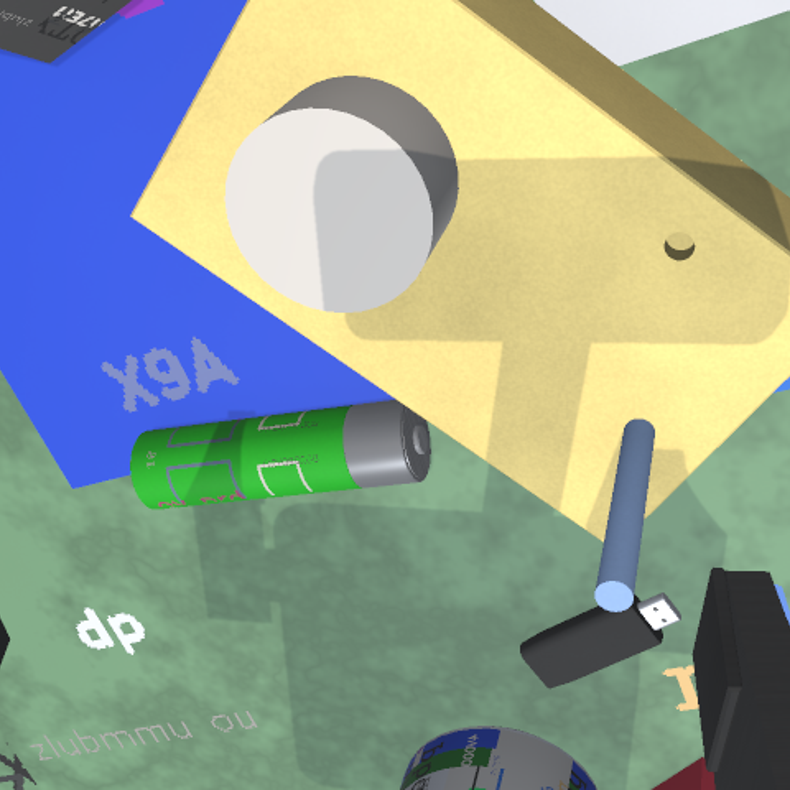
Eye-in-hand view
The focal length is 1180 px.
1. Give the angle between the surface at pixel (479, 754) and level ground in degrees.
~90°.
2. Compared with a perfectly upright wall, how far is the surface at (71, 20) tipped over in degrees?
~31°.
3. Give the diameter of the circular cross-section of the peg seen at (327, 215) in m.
~0.035 m.
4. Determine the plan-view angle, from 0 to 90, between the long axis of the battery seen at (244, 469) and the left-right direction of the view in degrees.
~16°.
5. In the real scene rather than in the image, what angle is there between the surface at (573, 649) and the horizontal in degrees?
~0°.
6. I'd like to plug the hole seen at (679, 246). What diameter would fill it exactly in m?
~0.005 m.
